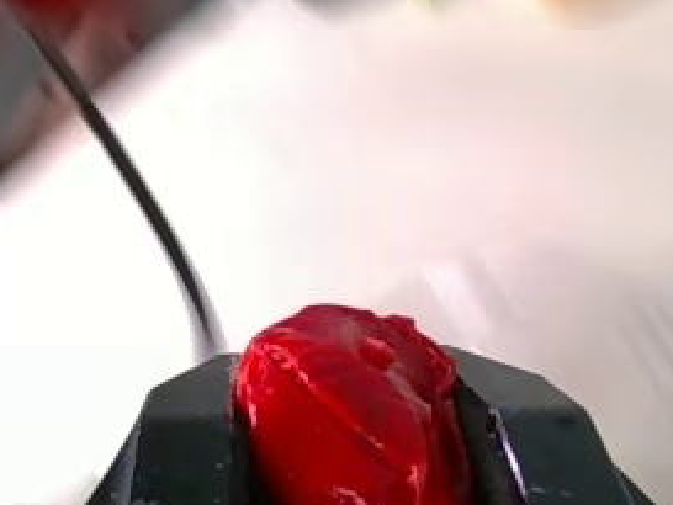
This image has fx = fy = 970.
Q: Find the distance between the cherry at pixel (356,484) and the camera. Round it. Say it as you would aloud.
A: Seven centimetres
Q: Along the viewing direction, how far away is the point at (546,496)? Round it. Say it as you would aloud.
A: Seven centimetres
Q: between the point at (403,16) and the point at (193,466) which is further from camera
A: The point at (403,16)
Q: Depth to the point at (403,447), please. Round it. Say it as you would aloud.
A: Seven centimetres
